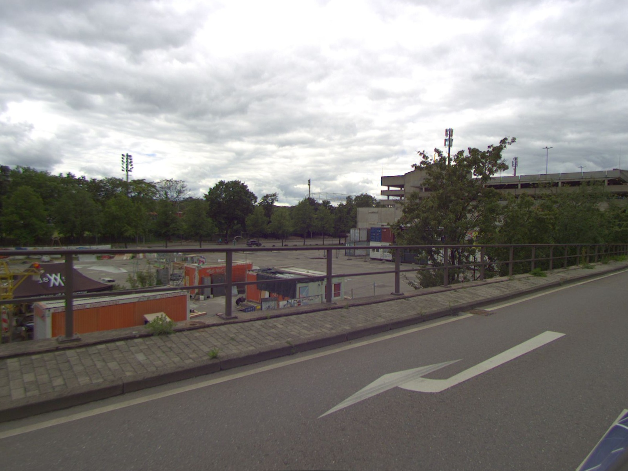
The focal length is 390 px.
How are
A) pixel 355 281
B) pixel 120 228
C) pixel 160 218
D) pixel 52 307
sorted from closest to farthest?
pixel 52 307, pixel 355 281, pixel 120 228, pixel 160 218

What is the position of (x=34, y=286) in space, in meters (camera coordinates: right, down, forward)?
(-15.98, 2.81, 22.39)

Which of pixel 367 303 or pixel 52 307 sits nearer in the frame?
pixel 52 307

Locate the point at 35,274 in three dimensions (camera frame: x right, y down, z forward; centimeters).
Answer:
(-1364, 186, 1915)

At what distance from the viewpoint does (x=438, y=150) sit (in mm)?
16707

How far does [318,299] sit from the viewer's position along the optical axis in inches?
997

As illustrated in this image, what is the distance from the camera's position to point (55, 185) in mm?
78774

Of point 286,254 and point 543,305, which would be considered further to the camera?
point 286,254

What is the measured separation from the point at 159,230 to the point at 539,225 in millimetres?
74161

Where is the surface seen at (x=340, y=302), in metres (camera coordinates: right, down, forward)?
(2.00, 4.87, 29.38)

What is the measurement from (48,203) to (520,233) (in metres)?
86.8

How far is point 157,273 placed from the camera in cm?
3683

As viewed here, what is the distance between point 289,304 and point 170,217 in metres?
62.4

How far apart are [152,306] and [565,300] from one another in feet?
53.6

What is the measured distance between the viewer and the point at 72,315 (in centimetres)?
1596

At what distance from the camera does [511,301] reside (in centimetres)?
895

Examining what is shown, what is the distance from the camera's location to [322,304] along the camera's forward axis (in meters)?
28.0

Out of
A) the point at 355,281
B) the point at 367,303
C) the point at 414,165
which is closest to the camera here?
the point at 414,165

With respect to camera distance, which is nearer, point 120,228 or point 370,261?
point 370,261

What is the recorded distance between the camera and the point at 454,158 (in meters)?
18.2

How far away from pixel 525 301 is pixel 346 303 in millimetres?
22202

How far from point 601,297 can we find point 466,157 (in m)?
7.86

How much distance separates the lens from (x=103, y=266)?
52364 millimetres
